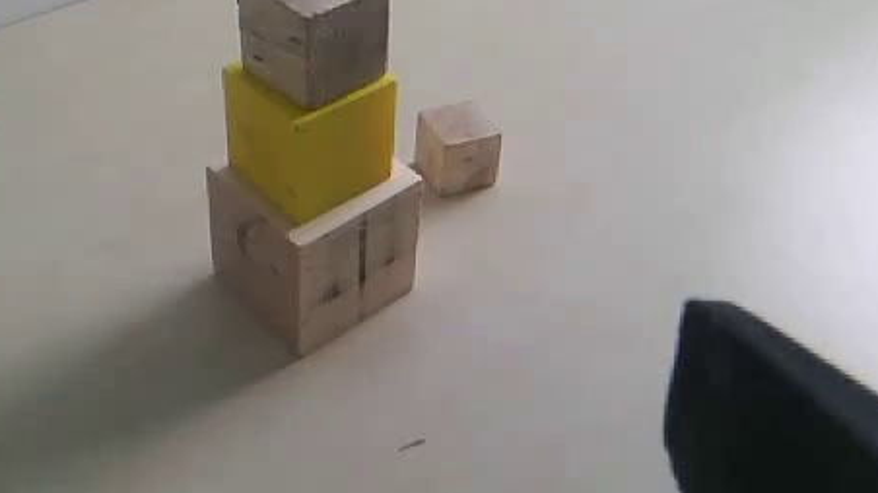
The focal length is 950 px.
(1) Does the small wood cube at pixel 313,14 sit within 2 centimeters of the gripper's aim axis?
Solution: No
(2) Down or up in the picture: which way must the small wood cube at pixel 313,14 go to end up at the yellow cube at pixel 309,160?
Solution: Down
